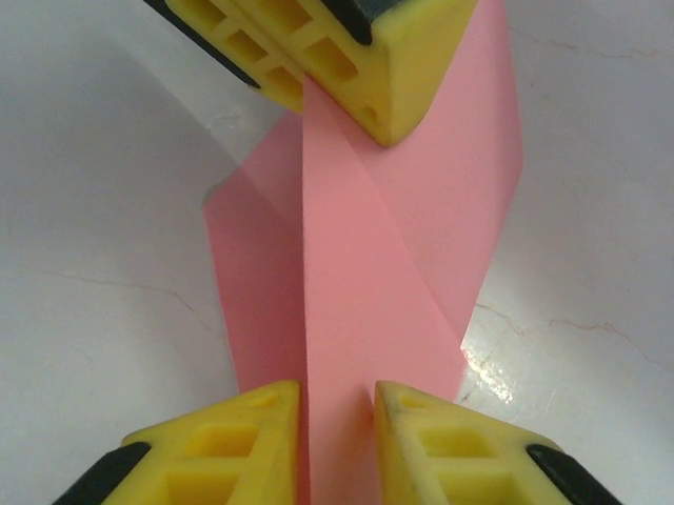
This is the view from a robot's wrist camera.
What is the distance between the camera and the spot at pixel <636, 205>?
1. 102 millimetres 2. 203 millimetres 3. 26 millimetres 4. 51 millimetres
2.
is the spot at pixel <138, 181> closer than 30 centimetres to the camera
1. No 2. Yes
2.
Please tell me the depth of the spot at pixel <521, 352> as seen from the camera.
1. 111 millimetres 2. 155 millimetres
2.
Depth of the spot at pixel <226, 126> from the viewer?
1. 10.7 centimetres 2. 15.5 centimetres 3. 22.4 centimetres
2.
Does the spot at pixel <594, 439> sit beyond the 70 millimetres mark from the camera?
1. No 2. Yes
2.
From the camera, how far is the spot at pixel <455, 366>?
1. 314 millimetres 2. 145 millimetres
2.
